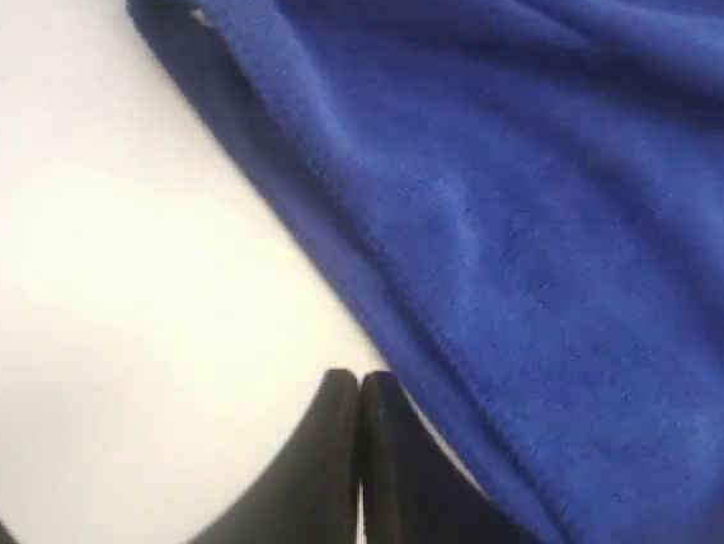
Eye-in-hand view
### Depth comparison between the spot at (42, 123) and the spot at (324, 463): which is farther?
It's the spot at (42, 123).

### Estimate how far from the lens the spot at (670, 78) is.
The depth is 21.3 cm.

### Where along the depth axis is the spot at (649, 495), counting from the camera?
The spot at (649, 495) sits about 21.3 cm away.

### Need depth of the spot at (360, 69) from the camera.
The camera is 22.8 cm from the spot at (360, 69).

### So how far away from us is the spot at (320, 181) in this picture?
Roughly 22.3 cm from the viewpoint.

